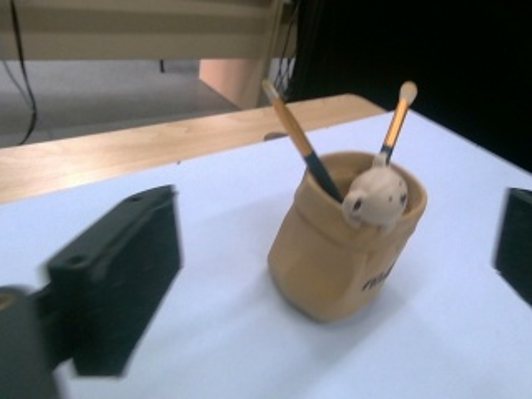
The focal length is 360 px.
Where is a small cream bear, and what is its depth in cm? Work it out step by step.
Pixel: (374, 198)
Endpoints: (353, 226), (399, 176)
Size in the image = √((399 - 353)² + (226 - 176)²) = 68 px
Physical size ≈ 3.1 cm
Distance = focal length · physical size / size in the image = 360 · 3.1 / 68 = 16.4 cm
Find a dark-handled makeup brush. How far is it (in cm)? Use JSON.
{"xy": [316, 170], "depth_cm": 19.2}
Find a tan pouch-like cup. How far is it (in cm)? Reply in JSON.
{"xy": [331, 258], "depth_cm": 18.9}
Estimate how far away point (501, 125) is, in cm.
106.4
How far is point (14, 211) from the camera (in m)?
0.224
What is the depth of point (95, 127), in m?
1.578
